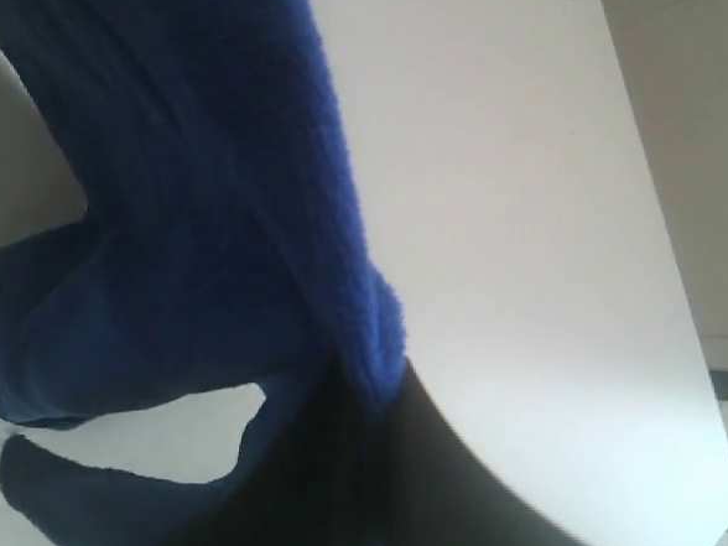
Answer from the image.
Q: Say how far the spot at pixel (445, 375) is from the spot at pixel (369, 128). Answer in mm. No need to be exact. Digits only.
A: 170
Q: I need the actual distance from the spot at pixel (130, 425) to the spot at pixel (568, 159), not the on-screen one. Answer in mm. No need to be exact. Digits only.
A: 379
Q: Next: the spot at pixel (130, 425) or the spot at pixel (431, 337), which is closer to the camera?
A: spot at pixel (130, 425)
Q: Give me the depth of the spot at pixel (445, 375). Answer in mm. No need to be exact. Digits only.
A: 409
